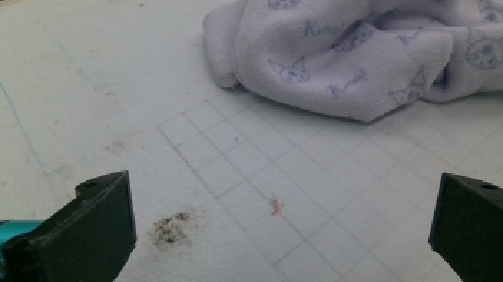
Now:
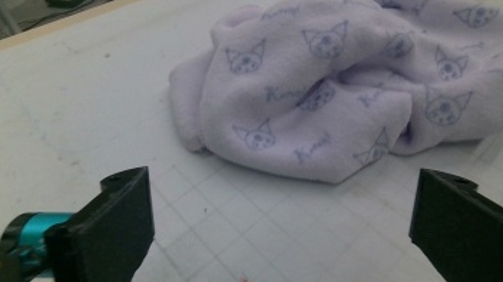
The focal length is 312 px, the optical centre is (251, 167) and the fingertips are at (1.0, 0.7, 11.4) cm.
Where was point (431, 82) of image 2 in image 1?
[474, 25]
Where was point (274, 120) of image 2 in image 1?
[308, 60]
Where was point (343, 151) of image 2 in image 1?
[378, 87]
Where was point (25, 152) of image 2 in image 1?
[61, 82]
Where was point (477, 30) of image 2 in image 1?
out of view
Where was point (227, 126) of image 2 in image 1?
[262, 59]
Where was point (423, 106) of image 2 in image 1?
[464, 48]
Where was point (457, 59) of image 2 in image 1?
[502, 8]
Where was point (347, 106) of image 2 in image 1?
[385, 44]
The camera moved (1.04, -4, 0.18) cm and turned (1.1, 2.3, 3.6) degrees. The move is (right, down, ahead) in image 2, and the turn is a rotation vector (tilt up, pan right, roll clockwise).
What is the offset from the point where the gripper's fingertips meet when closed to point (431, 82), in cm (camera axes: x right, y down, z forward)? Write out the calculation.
Match in image 1: (474, 25)
Lens distortion: small
Without the rotation = (474, 25) rotated by (-1.1, -2.3, -3.6) degrees = (445, 23)
Parallax in y = 23 - 82 = -59 px
Pixels from centre = 23 - 167 = -144 px
Depth = (focal length * move down - pixels from centre * move ahead) / parallax = (312 * (-4) - (-144) * 0.18) / (-59) = (-1248 - (-25.92)) / (-59) = -1222.08 / (-59) = 20.7 cm
Right of the camera ≈ 12.1 cm
Down from the camera ≈ -5.7 cm
From the fingertips = (right, down, depth) - fingertips = (12.1, -5.7, 20.7) - (1.0, 0.7, 11.4) = (11.1, -6.4, 9.3) cm
Between the fingers? no
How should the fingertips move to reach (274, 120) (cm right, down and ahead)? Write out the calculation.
Match in image 1: (308, 60)
Lens distortion: small
Without the rotation = (308, 60) rotated by (-1.1, -2.3, -3.6) degrees = (288, 64)
Parallax in y = 64 - 120 = -56 px
Pixels from centre = 64 - 167 = -103 px
Depth = (focal length * move down - pixels from centre * move ahead) / parallax = (312 * (-4) - (-103) * 0.18) / (-56) = (-1248 - (-18.54)) / (-56) = -1229.46 / (-56) = 22.0 cm
Right of the camera = (x - centre x) * depth / focal length = (274 - 251) * 22.0 / 312 = 1.6 cm
Down from the camera = (y - centre y) * depth / focal length = (120 - 167) * 22.0 / 312 = -3.3 cm
From the fingertips = (right, down, depth) - fingertips = (1.6, -3.3, 22.0) - (1.0, 0.7, 11.4) = (0.6, -4.0, 10.6) cm
Between the fingers? no
